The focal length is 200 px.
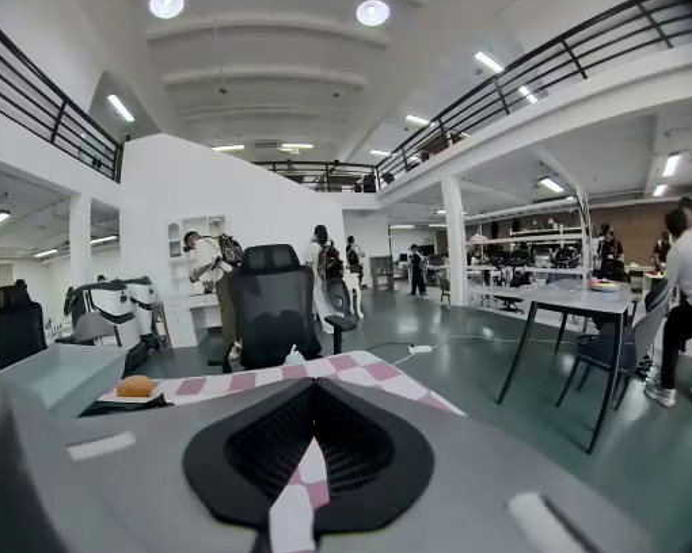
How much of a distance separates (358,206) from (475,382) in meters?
5.009

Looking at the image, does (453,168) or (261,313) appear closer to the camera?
(261,313)

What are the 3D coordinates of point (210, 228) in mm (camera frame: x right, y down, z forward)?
(-2136, -798, 2829)

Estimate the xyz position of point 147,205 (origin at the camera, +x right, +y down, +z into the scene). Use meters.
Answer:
(-3.308, -1.268, 2.441)

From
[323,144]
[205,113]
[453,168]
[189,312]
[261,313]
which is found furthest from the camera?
[323,144]

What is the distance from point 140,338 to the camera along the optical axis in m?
1.907

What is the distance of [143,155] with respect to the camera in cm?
234.5

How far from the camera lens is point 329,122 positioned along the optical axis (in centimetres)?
659.2

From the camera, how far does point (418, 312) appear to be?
3802 mm

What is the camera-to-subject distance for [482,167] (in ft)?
10.062

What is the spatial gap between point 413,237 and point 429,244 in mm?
788

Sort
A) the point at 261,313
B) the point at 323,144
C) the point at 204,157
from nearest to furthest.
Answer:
1. the point at 261,313
2. the point at 204,157
3. the point at 323,144

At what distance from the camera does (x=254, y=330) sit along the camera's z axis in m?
1.093

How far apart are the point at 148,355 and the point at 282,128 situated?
7991mm

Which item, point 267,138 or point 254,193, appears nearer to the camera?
point 254,193

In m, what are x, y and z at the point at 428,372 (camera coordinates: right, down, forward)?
(0.770, 0.864, 1.747)

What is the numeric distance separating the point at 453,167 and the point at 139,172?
5.633 m

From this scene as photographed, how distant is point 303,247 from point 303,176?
9.693ft

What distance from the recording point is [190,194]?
2717 mm

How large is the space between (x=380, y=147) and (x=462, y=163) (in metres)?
5.782

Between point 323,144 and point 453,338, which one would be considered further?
point 323,144

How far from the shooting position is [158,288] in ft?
8.333

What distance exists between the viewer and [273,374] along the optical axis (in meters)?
0.491
